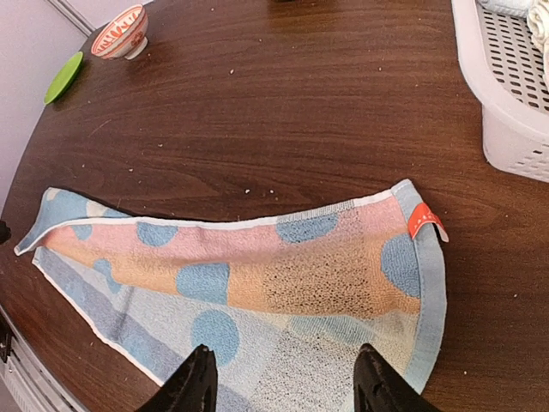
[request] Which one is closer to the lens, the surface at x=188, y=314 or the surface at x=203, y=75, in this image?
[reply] the surface at x=188, y=314
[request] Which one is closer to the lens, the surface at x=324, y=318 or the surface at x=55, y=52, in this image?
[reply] the surface at x=324, y=318
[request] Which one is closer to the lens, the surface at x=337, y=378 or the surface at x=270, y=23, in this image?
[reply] the surface at x=337, y=378
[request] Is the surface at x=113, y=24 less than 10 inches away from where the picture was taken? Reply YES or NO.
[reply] NO
